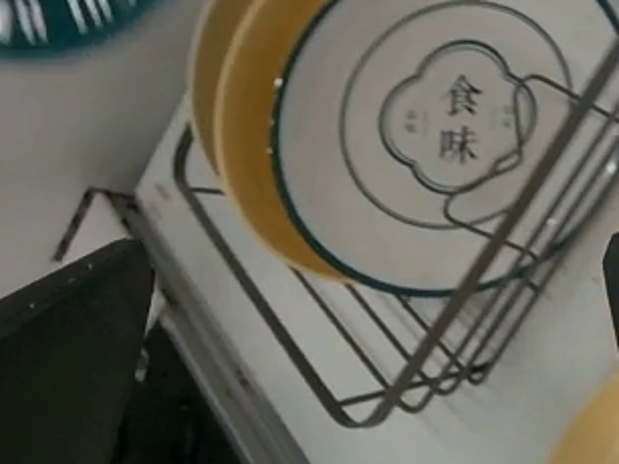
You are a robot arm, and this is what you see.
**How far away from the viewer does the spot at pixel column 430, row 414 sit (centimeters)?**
Looks like 47 cm.

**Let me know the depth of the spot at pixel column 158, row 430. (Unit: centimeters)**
It's roughly 61 cm from the lens.

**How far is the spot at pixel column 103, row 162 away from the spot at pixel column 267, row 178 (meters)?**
~0.53 m

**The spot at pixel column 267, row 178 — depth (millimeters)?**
The camera is 363 mm from the spot at pixel column 267, row 178.

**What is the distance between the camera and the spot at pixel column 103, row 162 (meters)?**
The camera is 0.86 m from the spot at pixel column 103, row 162.

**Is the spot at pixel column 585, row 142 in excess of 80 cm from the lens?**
nope

